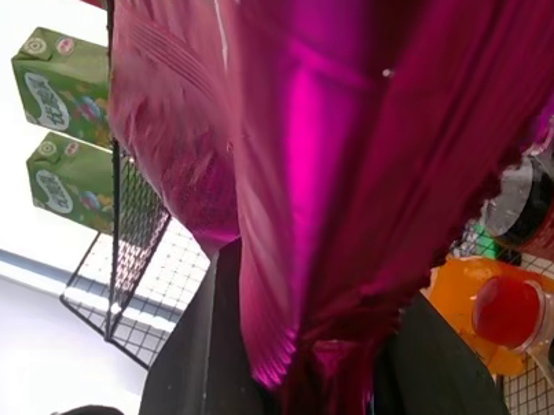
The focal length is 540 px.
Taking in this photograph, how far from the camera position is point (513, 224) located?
1.107 ft

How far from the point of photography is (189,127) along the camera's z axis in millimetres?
114

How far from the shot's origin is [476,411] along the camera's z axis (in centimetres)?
6.5

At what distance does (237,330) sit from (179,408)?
0.040 ft

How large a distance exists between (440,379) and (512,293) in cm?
20.6

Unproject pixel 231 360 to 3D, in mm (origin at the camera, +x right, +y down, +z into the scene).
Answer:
(-5, 18, 64)

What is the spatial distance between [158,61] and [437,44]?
81 mm

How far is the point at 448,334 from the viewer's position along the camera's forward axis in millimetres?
73

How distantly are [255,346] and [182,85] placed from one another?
6.7cm

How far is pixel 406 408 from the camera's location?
0.06m

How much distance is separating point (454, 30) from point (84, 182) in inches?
17.66

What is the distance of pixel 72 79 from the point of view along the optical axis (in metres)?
0.38

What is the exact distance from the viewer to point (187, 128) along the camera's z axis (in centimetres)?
11.5

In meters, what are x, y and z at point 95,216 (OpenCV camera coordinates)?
(-0.164, 0.008, 0.481)

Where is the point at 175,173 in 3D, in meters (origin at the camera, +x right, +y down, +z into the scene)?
(-0.022, -0.007, 0.119)

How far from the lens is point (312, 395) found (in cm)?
6.7

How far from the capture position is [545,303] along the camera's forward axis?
24.9 cm
